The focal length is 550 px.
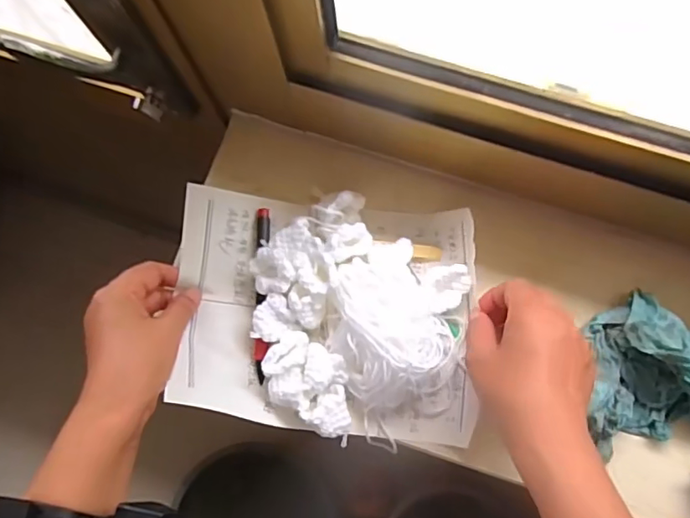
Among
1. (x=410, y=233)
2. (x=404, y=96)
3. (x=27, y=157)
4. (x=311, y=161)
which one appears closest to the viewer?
(x=404, y=96)

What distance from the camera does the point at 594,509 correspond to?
285 mm

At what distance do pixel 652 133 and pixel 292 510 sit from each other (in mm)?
1109

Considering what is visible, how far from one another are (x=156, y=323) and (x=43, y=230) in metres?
1.33

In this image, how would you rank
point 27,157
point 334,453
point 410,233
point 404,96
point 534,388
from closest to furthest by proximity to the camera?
point 534,388 → point 404,96 → point 410,233 → point 334,453 → point 27,157

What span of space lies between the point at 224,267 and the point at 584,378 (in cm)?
28.3

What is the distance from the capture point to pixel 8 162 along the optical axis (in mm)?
1382

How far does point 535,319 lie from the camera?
347 mm

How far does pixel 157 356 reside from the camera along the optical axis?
1.210 ft

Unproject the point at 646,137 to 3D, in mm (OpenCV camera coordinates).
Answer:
(189, -74, 349)

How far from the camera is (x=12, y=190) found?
141.4cm

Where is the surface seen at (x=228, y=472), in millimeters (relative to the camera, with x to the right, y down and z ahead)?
(-267, 490, 1199)

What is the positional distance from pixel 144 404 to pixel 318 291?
14.5 centimetres

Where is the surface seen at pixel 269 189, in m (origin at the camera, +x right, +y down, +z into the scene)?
(-0.071, -0.062, 0.527)

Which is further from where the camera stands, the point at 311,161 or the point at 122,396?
the point at 311,161

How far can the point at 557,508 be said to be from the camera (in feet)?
0.97

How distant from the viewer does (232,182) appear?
507 millimetres

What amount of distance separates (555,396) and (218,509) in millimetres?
1067

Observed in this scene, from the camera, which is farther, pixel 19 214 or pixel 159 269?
pixel 19 214

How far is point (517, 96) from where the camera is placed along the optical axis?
1.219 ft

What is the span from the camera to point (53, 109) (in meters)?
1.44

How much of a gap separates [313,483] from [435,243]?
0.93 m

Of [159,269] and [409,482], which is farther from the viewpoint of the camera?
[409,482]
